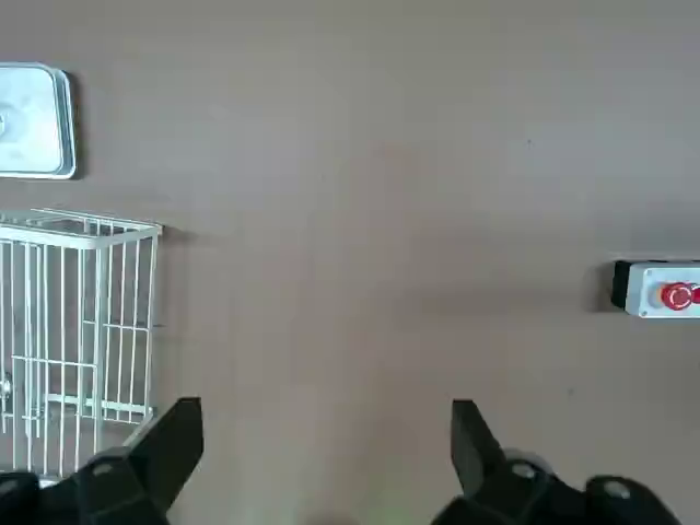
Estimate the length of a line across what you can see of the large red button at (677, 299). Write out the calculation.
Physical size: about 3.6 cm
Edges: (677, 282), (677, 310)
Size in the image = 310 - 282 = 28 px
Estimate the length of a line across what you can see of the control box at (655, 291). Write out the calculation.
Physical size: about 7.8 cm
Edges: (655, 260), (655, 317)
Size in the image = 317 - 260 = 57 px
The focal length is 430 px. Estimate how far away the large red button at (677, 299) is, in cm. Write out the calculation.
Distance = focal length * physical size / size in the image = 430 * 3.6 / 28 = 55.3 cm
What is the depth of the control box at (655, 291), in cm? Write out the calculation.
Distance = focal length * physical size / size in the image = 430 * 7.8 / 57 = 58.8 cm
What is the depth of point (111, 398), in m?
0.67
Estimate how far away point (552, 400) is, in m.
0.67
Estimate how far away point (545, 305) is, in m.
0.65
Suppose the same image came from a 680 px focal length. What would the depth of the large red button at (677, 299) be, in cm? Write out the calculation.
Distance = focal length * physical size / size in the image = 680 * 3.6 / 28 = 87.4 cm
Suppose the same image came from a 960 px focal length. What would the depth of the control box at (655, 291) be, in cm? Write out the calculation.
Distance = focal length * physical size / size in the image = 960 * 7.8 / 57 = 131.4 cm
